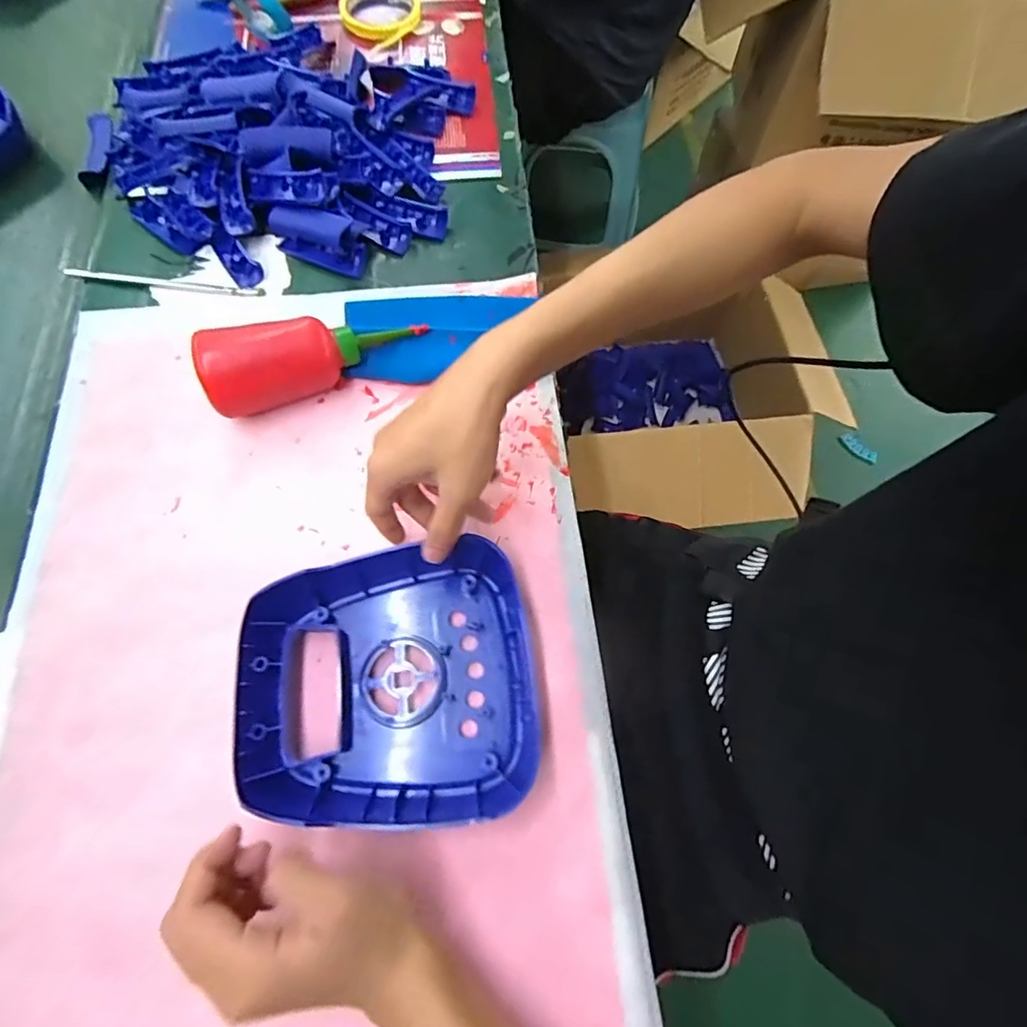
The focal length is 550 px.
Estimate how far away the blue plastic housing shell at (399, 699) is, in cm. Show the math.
Endpoints: (236, 680), (539, 681)
Actual size: about 19.5 cm
Apparent size = sqrt((539 - 236)^2 + (681 - 680)^2) = 303 px
Distance = focal length * actual size / apparent size = 550 * 19.5 / 303 = 35.4 cm
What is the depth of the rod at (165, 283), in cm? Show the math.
Endpoints: (63, 273), (266, 294)
Actual size: about 18.2 cm
Apparent size = sqrt((266 - 63)^2 + (294 - 273)^2) = 204 px
Distance = focal length * actual size / apparent size = 550 * 18.2 / 204 = 49.1 cm
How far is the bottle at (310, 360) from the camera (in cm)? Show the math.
Endpoints: (192, 361), (429, 331)
Actual size: about 18.9 cm
Apparent size = sqrt((429 - 192)^2 + (361 - 331)^2) = 239 px
Distance = focal length * actual size / apparent size = 550 * 18.9 / 239 = 43.5 cm
